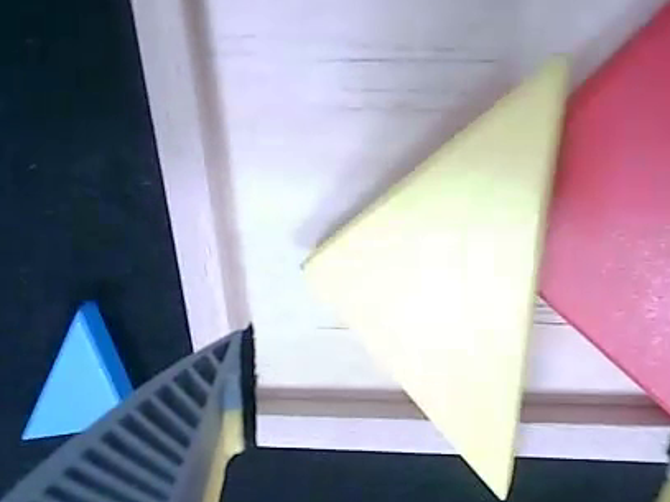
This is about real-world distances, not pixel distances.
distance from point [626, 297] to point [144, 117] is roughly 0.107 meters
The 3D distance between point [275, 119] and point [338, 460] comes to 0.090 meters.
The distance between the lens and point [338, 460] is 0.191 meters.
